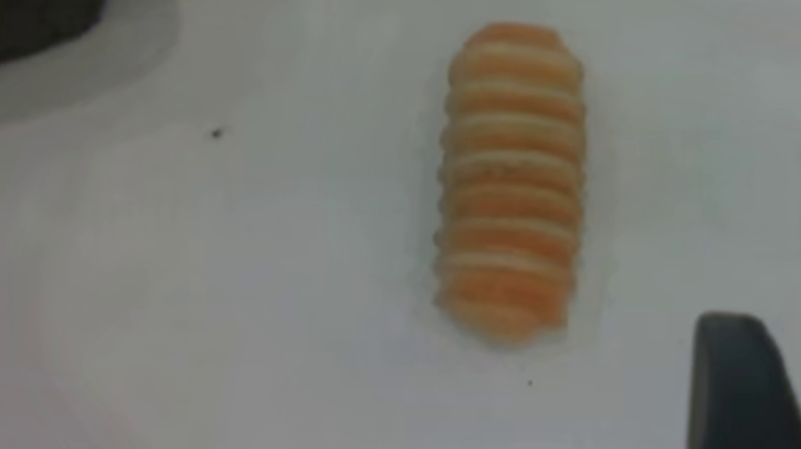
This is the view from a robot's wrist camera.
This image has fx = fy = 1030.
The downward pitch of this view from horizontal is 66 degrees.
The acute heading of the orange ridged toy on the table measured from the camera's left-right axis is 85 degrees.
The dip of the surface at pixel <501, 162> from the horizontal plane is 2 degrees.
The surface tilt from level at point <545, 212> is 22 degrees.
